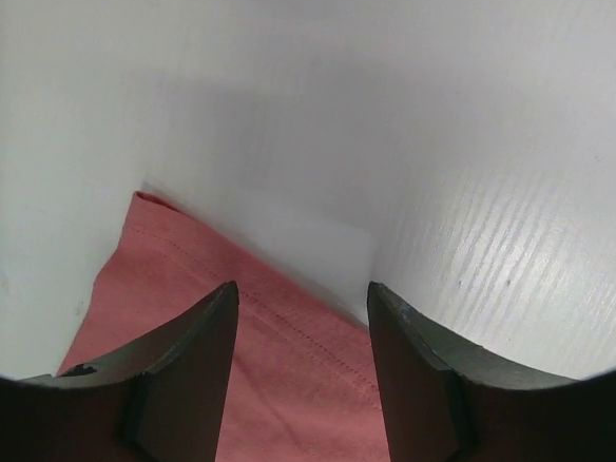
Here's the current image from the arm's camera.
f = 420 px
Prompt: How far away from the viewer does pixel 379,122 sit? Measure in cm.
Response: 13.4 centimetres

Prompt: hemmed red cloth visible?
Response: Yes

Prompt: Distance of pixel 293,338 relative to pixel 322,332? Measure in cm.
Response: 1.2 centimetres

